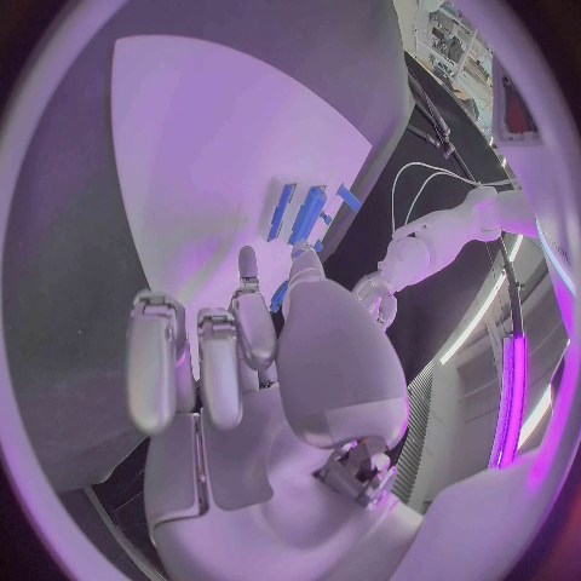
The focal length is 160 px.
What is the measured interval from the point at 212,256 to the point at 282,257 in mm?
146

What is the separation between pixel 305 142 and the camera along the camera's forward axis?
0.126 metres

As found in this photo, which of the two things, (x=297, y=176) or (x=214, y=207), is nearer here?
(x=214, y=207)

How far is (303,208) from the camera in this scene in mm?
165

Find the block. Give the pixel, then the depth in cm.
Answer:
[309, 217], 16.9 cm

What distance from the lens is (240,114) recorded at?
0.070 meters

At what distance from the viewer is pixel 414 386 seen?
1217 millimetres

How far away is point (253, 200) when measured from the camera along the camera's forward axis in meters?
0.128

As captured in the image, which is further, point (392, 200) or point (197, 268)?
point (392, 200)

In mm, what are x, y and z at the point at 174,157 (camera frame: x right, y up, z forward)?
(-55, 53, 60)

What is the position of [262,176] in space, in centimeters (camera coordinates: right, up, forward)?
(-1.8, 7.2, 11.7)

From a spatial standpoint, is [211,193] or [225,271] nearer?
[211,193]

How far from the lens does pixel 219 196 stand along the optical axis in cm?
9.9

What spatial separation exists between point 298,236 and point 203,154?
13.1cm

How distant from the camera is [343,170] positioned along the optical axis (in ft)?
0.742

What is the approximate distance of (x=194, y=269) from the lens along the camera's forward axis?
0.400 feet

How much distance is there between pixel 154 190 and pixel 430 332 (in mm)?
1276

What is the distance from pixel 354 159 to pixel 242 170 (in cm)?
23.4
